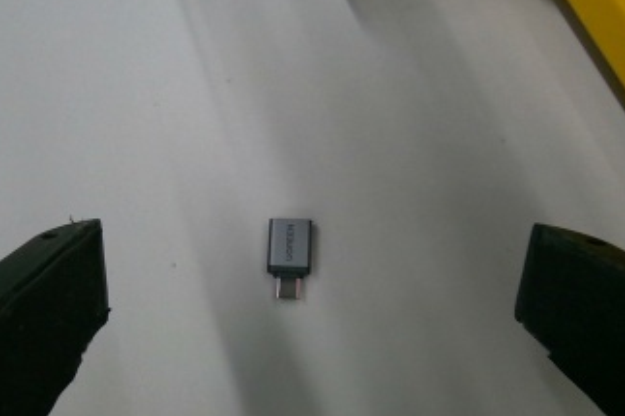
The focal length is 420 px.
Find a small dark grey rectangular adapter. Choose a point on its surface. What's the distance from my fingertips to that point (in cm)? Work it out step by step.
Where the fingertips would meet: at (301, 225), depth ≈ 11.2 cm
Small dark grey rectangular adapter: at (291, 231), depth ≈ 14.1 cm
Ahead = object depth − fingertip depth = 14.1 − 11.2 = 2.9 cm
Right of the fingertips ≈ -0.1 cm
Down from the fingertips ≈ 0.4 cm
Total distance = √(ahead² + right² + down²) = √(2.9² + (-0.1)² + 0.4²) = 2.9 cm
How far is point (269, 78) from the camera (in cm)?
16.5
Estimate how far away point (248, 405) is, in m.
0.135
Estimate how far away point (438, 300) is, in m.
0.140
